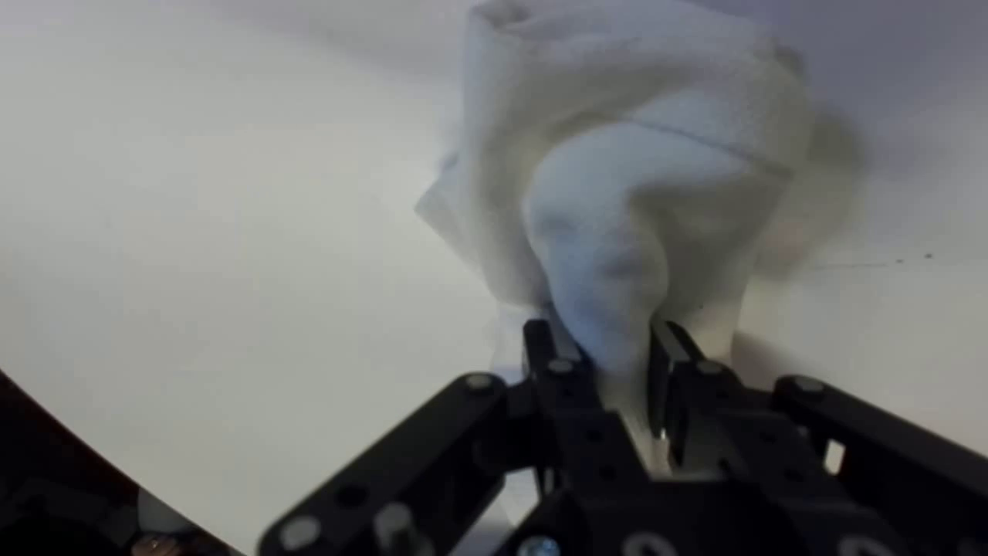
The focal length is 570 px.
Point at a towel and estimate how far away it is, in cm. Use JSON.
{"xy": [605, 191], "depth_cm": 14.2}
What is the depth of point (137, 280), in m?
0.240
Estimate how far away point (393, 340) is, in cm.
23.6
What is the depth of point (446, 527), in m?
0.103
